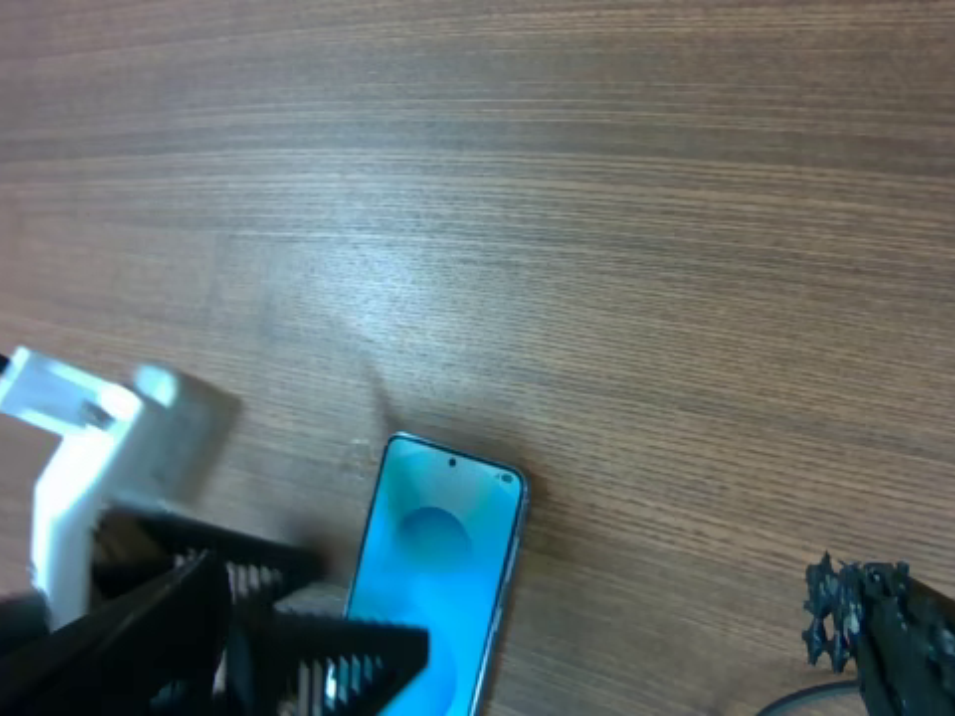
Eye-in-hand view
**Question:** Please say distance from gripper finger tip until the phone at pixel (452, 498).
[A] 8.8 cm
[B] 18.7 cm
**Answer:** B

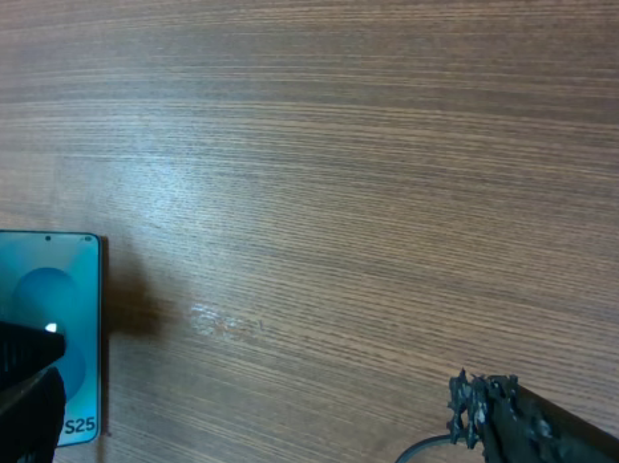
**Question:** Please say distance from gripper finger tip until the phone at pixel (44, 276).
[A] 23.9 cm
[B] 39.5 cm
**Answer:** A

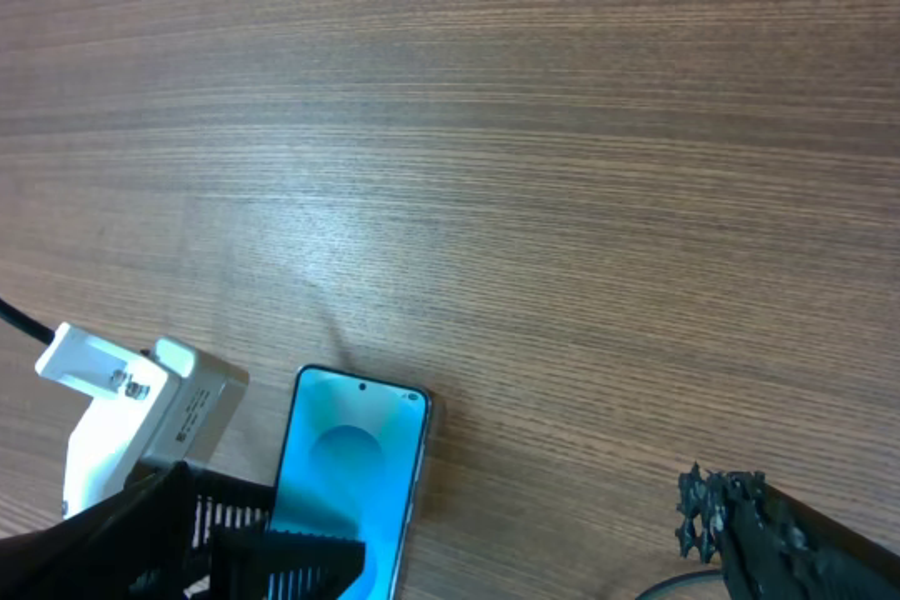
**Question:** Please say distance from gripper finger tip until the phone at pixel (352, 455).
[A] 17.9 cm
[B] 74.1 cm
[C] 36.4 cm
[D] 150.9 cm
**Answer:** A

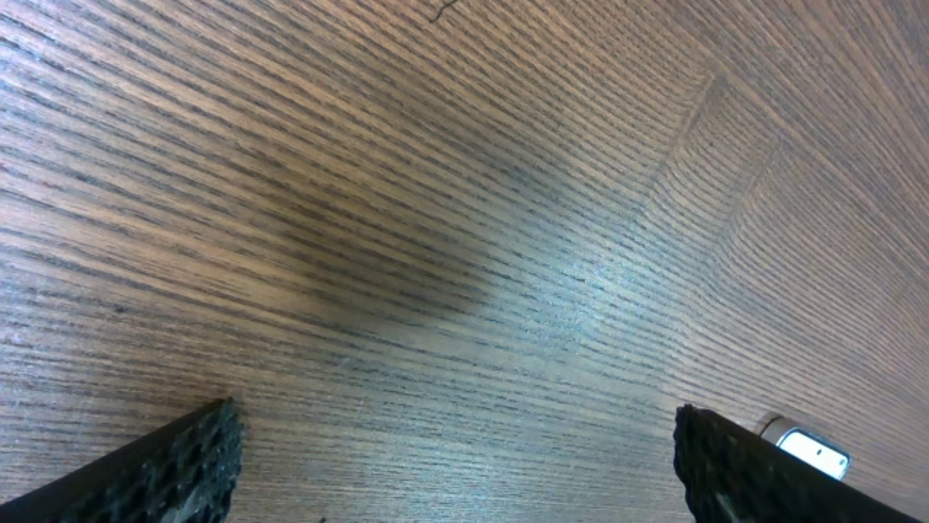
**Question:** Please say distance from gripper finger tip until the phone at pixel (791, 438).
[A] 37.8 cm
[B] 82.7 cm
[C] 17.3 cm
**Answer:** C

